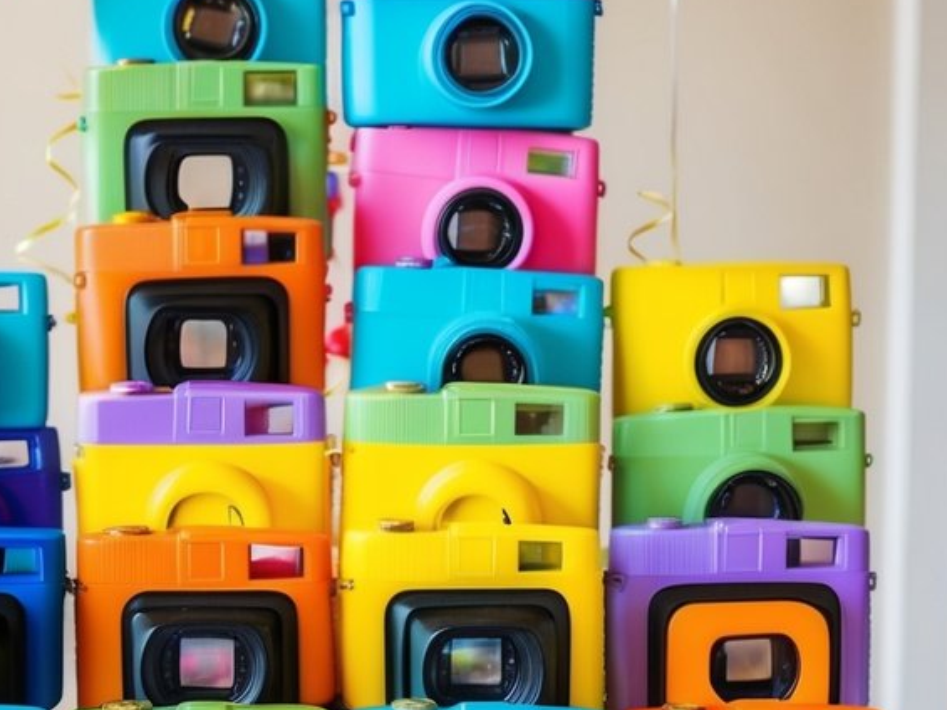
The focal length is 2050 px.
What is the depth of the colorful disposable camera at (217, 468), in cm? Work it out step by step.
Edge pixels: (73, 460), (329, 461)
Actual size ≈ 17.9 cm
Apparent size = sqrt((329 - 73)^2 + (461 - 460)^2) = 256 px
Depth = focal length * actual size / apparent size = 2050 * 17.9 / 256 = 143.3 cm
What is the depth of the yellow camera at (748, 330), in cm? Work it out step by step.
Edge pixels: (611, 330), (856, 320)
Actual size ≈ 18.0 cm
Apparent size = sqrt((856 - 611)^2 + (330 - 320)^2) = 245 px
Depth = focal length * actual size / apparent size = 2050 * 18.0 / 245 = 150.6 cm
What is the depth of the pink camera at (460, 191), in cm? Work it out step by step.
Edge pixels: (348, 181), (603, 189)
Actual size ≈ 19.2 cm
Apparent size = sqrt((603 - 348)^2 + (189 - 181)^2) = 255 px
Depth = focal length * actual size / apparent size = 2050 * 19.2 / 255 = 154.4 cm
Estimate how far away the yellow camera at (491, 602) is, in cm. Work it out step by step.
Edge pixels: (338, 615), (604, 615)
Actual size ≈ 17.6 cm
Apparent size = 604 - 338 = 266 px
Depth = focal length * actual size / apparent size = 2050 * 17.6 / 266 = 135.6 cm
